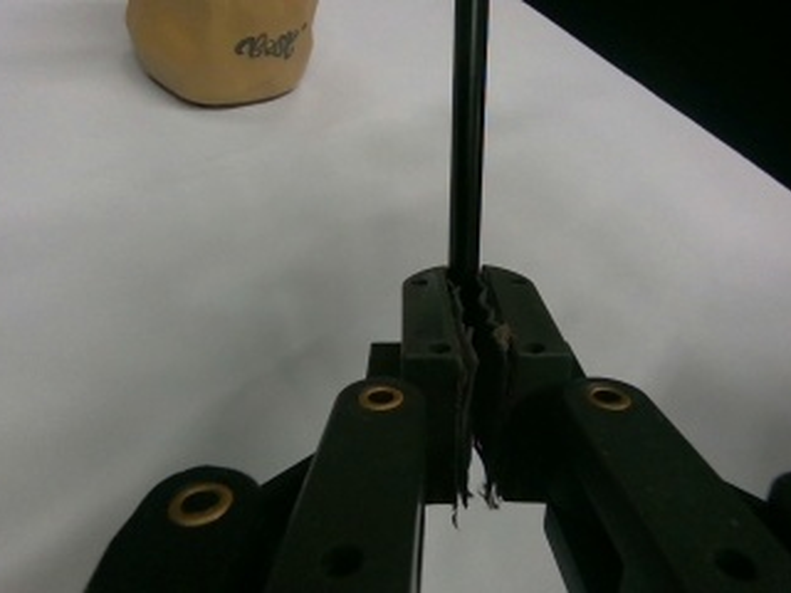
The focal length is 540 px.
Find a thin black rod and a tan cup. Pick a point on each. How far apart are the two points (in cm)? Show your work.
Thin black rod: pixel (468, 208), depth ~ 11.5 cm
Tan cup: pixel (221, 48), depth ~ 22.5 cm
Gap in the image plane ~ 12.7 cm
Depth gap = 22.5 - 11.5 = 11.0 cm
Distance = sqrt(gap in the image plane**2 + depth gap**2) = sqrt(12.7**2 + 11.0**2) = 16.8 cm
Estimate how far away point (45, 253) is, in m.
0.174
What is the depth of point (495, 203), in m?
0.283
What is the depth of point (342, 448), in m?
0.063
